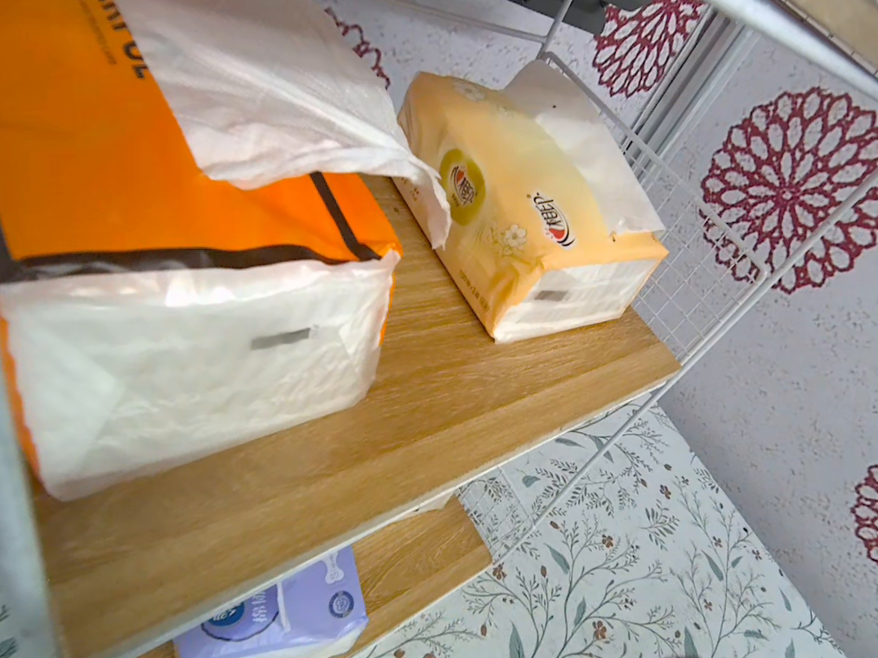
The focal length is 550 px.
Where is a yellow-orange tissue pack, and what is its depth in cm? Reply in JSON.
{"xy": [552, 251], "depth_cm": 22.7}
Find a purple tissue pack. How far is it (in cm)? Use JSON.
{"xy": [301, 622], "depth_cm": 31.8}
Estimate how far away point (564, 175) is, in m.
0.250
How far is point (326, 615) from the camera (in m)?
0.328
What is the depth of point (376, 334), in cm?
16.9
